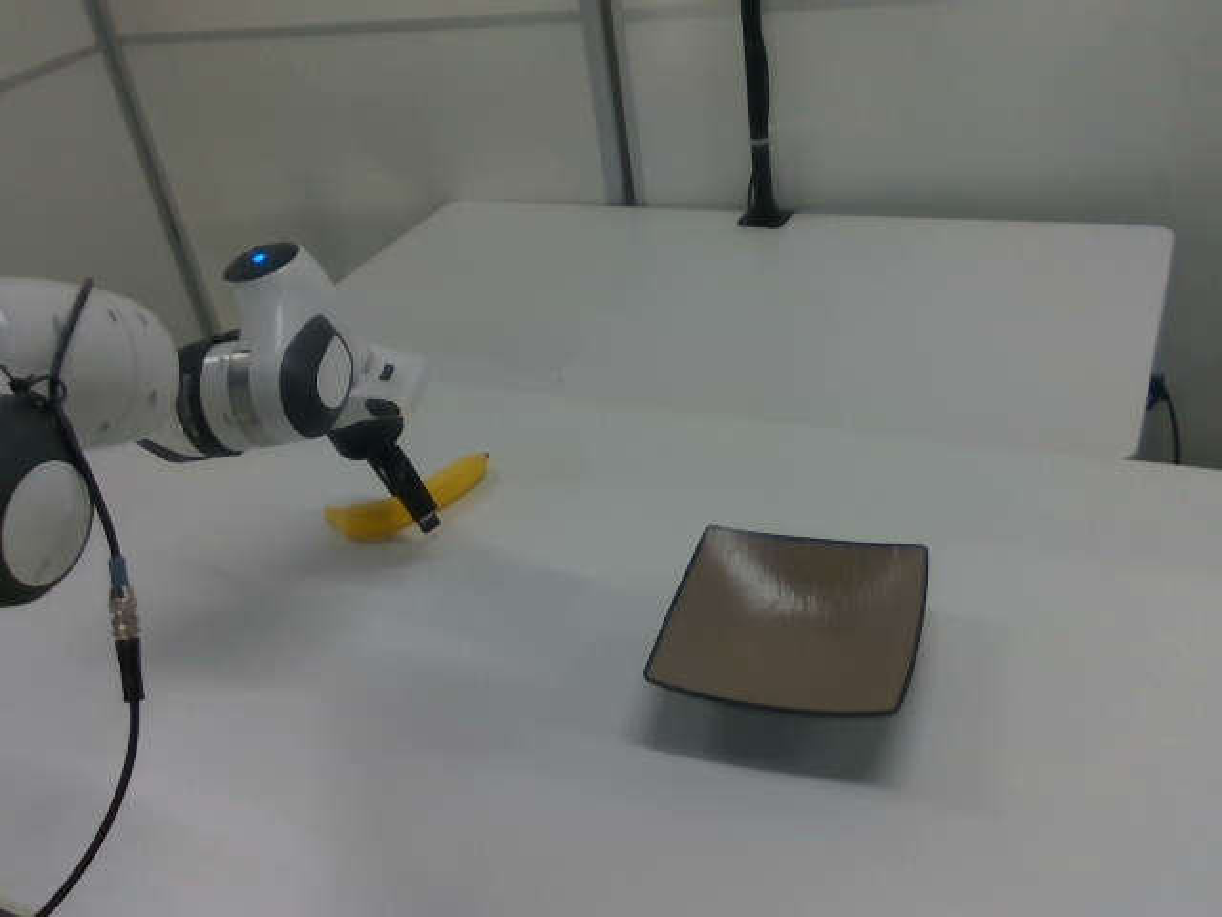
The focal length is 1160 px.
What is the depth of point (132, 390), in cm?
75.2
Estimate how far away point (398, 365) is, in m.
1.109
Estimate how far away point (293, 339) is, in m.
0.990
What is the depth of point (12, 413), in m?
0.628
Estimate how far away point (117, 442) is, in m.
0.781
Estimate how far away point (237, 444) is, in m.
1.006
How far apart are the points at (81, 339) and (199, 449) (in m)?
0.315
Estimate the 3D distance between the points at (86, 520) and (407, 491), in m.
0.525
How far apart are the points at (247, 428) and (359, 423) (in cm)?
15.9
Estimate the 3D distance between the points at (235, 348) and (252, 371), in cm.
3.4
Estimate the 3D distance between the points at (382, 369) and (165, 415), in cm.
32.2
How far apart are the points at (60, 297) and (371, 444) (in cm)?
45.6
